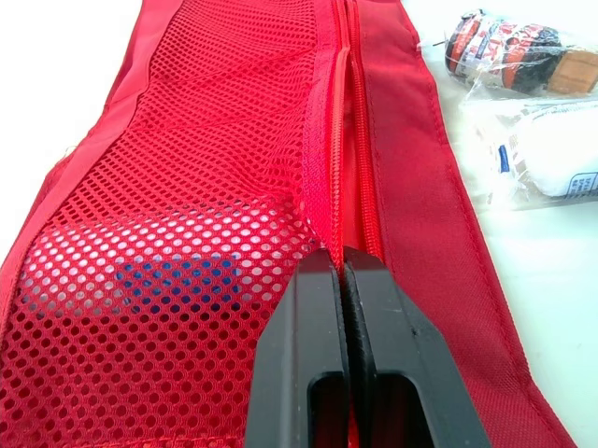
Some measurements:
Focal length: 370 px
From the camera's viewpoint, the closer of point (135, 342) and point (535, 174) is point (135, 342).
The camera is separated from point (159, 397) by 9.7 centimetres.
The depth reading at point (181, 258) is 12.0 centimetres.
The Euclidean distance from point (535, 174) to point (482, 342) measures 6.3 centimetres.
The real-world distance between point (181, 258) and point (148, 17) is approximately 20.0 centimetres.
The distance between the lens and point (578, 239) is 12.8 centimetres.
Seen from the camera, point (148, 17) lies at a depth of 23.9 centimetres.
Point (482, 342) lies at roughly 11.3 centimetres from the camera.
